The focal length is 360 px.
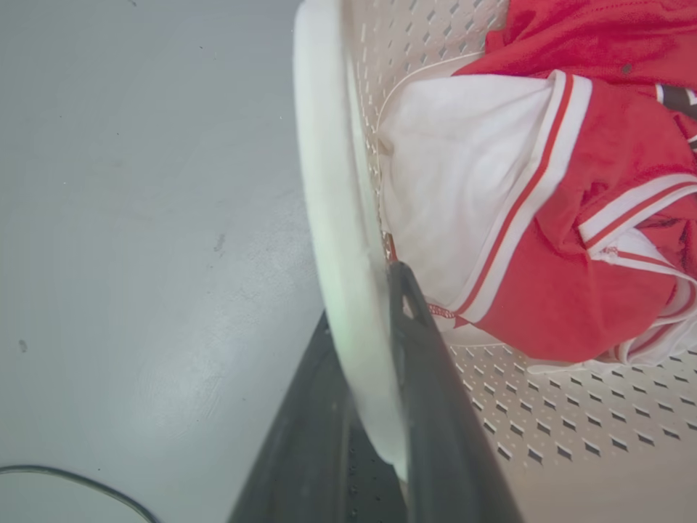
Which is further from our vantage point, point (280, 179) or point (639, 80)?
point (280, 179)

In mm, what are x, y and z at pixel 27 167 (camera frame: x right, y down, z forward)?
(-347, -102, 403)

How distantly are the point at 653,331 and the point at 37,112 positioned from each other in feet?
1.950

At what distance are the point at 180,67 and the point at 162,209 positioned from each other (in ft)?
0.499

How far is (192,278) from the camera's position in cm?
39.4

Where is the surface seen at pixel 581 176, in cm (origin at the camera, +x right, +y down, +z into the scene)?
(11.5, -4.2, 16.3)

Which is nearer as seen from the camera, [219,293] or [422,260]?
[422,260]

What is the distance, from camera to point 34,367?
0.417m

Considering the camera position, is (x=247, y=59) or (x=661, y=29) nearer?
(x=661, y=29)

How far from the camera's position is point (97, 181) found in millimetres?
399

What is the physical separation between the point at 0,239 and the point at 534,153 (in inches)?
21.00

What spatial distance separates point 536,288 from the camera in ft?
0.609

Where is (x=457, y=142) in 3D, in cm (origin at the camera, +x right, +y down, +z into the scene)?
(5.8, -6.4, 18.5)

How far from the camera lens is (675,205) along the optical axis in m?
0.171

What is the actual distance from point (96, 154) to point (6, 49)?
0.509ft

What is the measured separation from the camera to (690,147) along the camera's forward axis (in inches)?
6.46

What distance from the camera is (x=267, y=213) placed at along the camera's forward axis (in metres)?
0.385

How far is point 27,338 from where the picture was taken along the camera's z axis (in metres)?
0.415

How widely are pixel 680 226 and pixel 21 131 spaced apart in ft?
1.967

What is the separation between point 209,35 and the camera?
381 mm

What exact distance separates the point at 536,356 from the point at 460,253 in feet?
0.244
